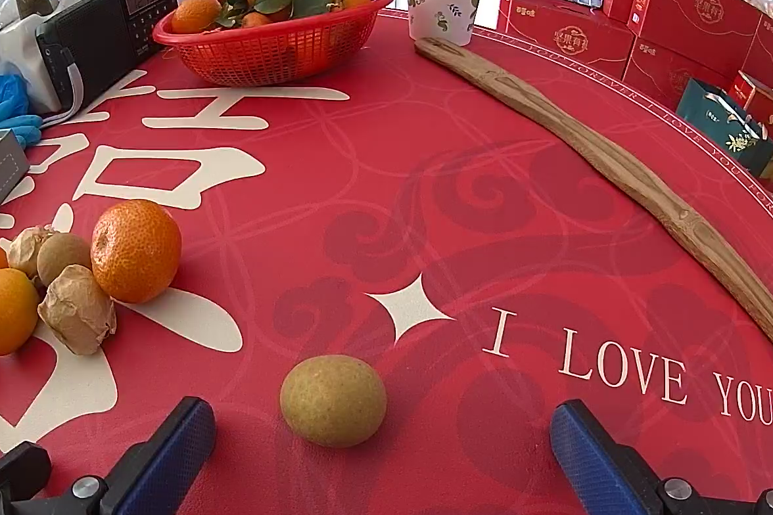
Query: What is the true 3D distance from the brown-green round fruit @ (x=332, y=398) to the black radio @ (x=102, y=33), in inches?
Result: 13.6 inches.
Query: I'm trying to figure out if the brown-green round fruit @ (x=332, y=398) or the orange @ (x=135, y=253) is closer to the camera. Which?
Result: The brown-green round fruit.
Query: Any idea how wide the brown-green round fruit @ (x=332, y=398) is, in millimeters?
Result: 27 millimeters.
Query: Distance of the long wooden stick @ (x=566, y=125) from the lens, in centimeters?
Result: 19.9 centimeters.
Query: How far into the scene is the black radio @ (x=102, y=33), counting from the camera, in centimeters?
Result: 22.4 centimeters.
